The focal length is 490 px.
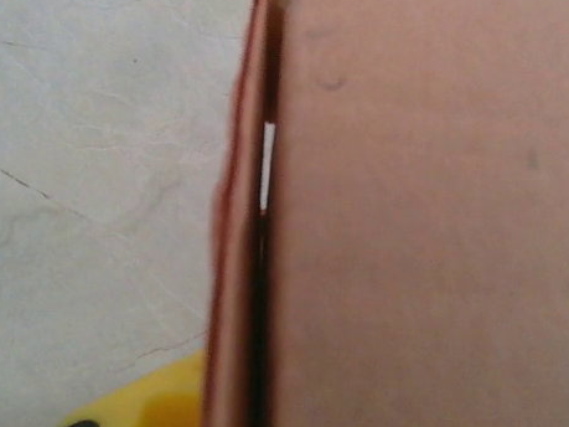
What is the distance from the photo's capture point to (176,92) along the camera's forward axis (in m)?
0.230

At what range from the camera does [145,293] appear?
0.177 metres

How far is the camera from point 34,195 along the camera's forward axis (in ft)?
0.530

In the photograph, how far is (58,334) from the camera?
150mm

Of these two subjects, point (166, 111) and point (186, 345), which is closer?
point (186, 345)

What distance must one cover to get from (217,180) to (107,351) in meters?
0.094

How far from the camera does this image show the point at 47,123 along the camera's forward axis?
0.576 feet

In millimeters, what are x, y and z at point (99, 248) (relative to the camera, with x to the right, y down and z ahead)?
(-66, 13, 171)

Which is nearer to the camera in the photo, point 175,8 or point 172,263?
point 172,263

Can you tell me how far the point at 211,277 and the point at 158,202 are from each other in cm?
3.7

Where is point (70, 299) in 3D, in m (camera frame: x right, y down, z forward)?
(-0.070, 0.028, 0.157)

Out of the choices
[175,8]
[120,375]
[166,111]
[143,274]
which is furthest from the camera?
[175,8]

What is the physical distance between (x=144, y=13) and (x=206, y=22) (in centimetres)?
4.3

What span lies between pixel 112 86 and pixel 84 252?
0.079m

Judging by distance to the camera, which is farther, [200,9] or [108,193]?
[200,9]

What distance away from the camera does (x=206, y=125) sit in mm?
236

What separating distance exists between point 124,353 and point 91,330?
1.4 centimetres

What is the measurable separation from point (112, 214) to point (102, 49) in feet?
0.265

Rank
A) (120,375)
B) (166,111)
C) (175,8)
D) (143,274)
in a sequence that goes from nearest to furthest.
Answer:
1. (120,375)
2. (143,274)
3. (166,111)
4. (175,8)

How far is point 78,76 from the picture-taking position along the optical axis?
19.4 cm

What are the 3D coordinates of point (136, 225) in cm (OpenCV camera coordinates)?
(-5.7, 0.5, 18.6)

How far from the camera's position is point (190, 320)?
0.186m

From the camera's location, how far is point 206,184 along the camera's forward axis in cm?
22.0
